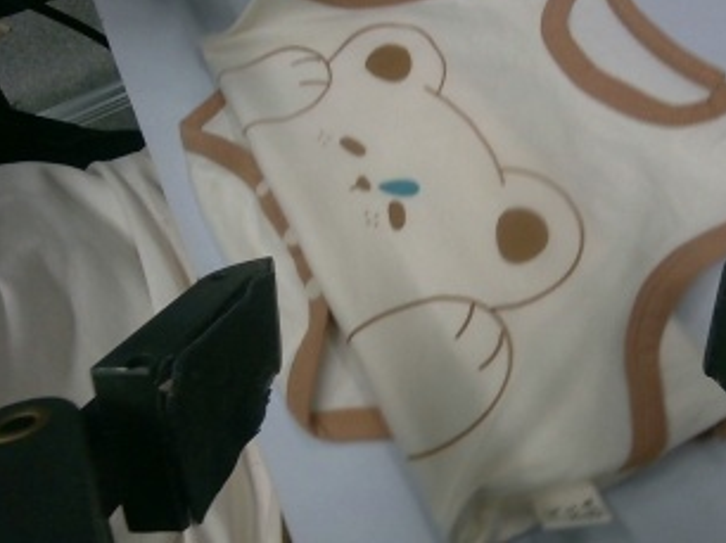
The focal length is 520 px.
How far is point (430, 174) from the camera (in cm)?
22.1
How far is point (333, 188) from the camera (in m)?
0.220
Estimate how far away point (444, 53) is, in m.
0.254
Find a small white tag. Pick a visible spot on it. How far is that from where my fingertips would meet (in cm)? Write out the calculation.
Where the fingertips would meet: pixel (481, 288), depth ≈ 11.2 cm
Small white tag: pixel (568, 506), depth ≈ 15.7 cm
Forward = object depth − fingertip depth = 15.7 − 11.2 = 4.5 cm
Right of the fingertips ≈ 3.0 cm
Down from the fingertips ≈ 7.0 cm
Distance = √(forward² + right² + down²) = √(4.5² + 3.0² + 7.0²) = 8.8 cm
